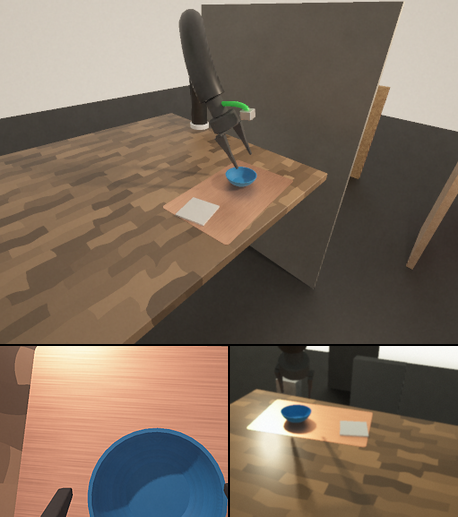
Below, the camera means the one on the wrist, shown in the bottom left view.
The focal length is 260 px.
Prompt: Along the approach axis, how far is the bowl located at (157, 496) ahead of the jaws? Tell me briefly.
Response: 2.4 inches.

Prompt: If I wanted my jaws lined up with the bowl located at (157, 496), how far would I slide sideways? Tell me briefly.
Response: Should be 0.4 inches to the right.

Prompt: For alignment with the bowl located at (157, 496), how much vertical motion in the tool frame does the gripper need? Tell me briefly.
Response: Target offset 1.8 inches down.

